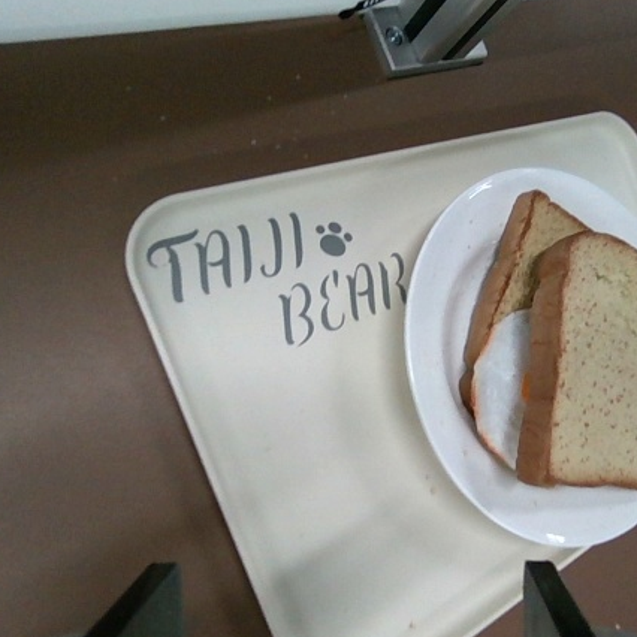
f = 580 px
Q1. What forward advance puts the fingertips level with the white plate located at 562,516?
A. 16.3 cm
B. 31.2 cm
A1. A

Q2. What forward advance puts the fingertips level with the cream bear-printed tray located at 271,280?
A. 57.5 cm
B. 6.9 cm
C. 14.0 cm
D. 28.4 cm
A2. C

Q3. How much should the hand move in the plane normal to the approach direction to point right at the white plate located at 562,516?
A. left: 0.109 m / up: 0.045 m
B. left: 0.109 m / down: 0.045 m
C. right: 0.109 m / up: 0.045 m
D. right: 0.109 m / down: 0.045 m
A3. D

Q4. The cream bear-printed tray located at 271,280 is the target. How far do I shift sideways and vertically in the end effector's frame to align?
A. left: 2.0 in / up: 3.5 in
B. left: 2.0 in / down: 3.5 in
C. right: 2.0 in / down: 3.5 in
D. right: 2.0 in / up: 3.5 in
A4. A

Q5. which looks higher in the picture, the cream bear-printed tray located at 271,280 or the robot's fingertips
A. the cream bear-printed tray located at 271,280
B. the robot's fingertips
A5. A

